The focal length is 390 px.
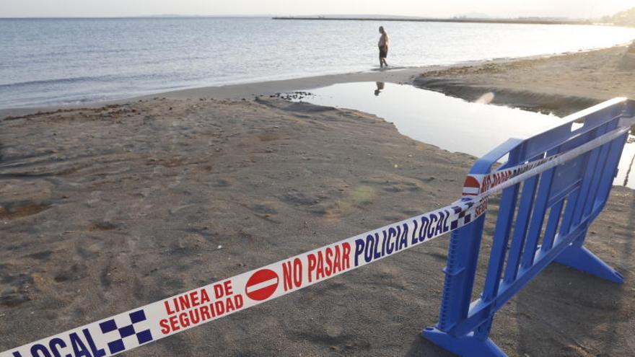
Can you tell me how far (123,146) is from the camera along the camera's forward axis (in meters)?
8.21

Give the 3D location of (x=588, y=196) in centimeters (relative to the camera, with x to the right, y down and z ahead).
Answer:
(237, 16, 339)

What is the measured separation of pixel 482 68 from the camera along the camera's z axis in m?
21.7

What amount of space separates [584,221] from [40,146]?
373 inches

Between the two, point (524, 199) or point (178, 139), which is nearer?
point (524, 199)

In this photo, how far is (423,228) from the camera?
2088mm

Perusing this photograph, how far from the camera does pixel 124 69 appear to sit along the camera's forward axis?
85.0 feet

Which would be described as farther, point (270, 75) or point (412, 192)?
point (270, 75)

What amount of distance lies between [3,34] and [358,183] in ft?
283

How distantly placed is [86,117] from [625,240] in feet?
40.3

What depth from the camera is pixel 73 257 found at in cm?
422

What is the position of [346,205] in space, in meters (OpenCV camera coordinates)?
(0.39, 0.38, 5.37)

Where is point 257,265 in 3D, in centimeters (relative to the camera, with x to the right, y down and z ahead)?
(-63, 90, 405)

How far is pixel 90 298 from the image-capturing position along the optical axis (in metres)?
3.58

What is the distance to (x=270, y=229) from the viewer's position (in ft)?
15.6

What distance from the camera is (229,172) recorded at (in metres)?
6.72

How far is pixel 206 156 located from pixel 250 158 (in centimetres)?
92

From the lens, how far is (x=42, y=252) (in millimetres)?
4309

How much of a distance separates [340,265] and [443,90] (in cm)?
1471

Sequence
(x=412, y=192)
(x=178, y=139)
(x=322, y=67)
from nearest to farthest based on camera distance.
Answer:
(x=412, y=192) → (x=178, y=139) → (x=322, y=67)

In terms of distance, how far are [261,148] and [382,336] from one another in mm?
5558

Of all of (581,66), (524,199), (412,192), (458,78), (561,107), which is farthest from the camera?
(581,66)

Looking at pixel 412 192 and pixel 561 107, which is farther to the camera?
pixel 561 107
